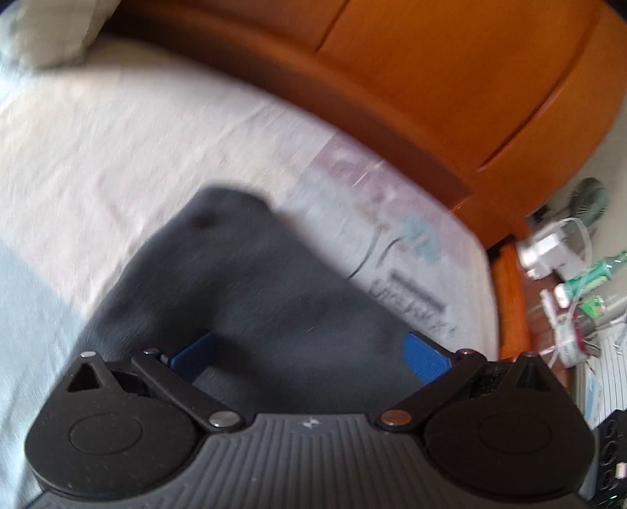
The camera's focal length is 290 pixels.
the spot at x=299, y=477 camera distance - 4.6 cm
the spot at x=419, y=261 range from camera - 29.6 cm
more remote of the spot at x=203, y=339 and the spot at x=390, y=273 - The spot at x=390, y=273
